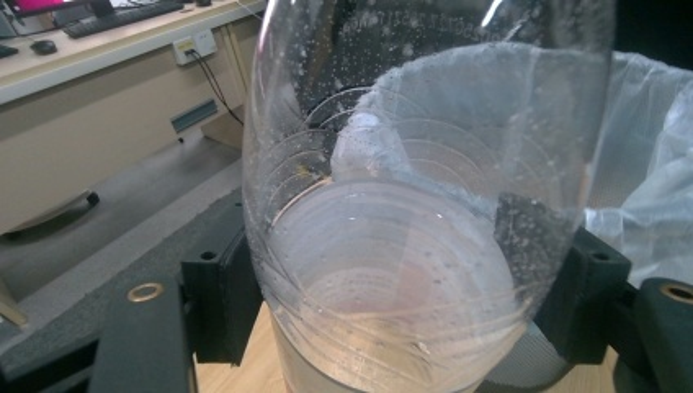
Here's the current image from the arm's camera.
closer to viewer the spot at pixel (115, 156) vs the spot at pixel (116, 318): The spot at pixel (116, 318)
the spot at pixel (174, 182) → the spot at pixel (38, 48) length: 0.78 m
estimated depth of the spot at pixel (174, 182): 1.81 m
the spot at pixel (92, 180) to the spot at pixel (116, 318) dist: 1.53 m
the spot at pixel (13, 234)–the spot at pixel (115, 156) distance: 0.82 m
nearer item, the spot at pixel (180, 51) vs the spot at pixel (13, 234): The spot at pixel (180, 51)
